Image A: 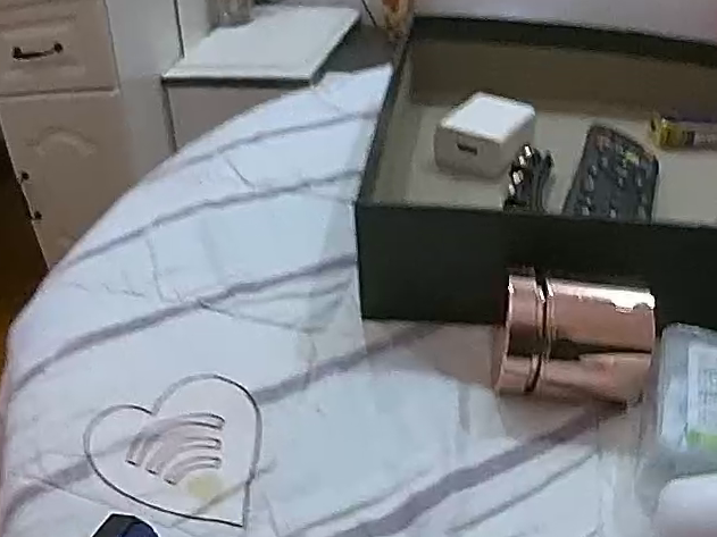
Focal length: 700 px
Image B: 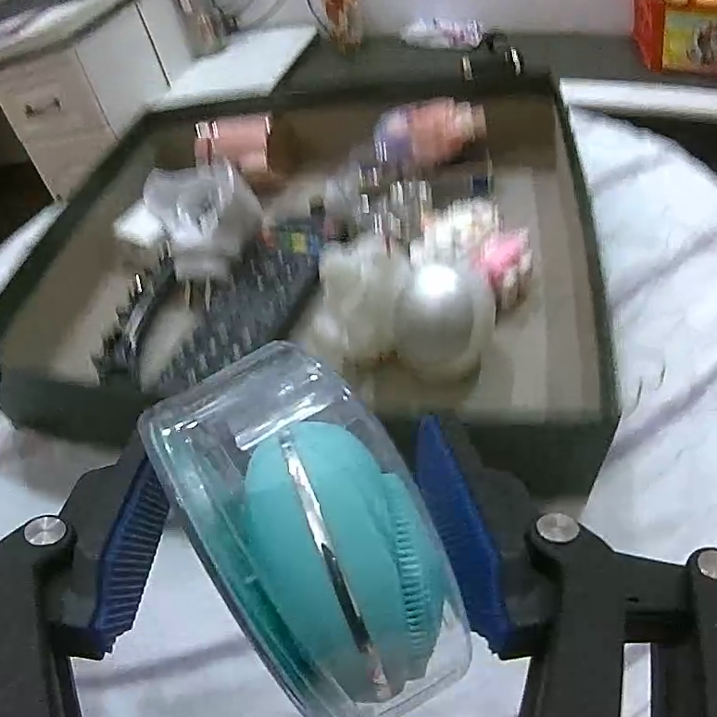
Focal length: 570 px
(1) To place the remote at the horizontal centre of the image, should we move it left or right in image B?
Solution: Right
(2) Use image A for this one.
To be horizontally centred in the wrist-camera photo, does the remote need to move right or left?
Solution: Left
